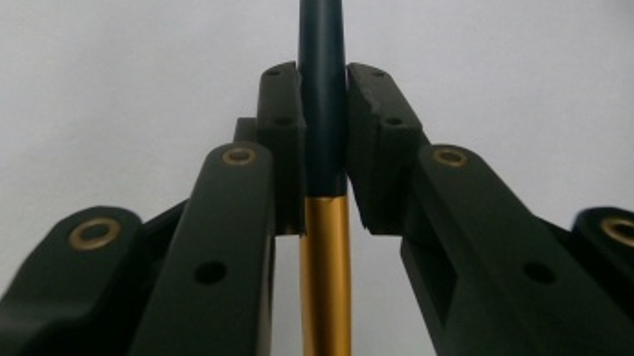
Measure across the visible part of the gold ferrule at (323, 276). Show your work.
Real span: about 1.2 cm
Opposite edges: (302, 276), (350, 276)
Apparent span = 350 - 302 = 48 px
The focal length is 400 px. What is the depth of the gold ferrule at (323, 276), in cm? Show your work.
Depth = focal length * real span / apparent span = 400 * 1.2 / 48 = 10.0 cm
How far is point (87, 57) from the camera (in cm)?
18.3
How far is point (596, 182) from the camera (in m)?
0.215
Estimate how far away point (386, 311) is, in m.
0.180
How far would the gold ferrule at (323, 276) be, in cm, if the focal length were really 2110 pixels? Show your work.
Depth = focal length * real span / apparent span = 2110 * 1.2 / 48 = 52.8 cm
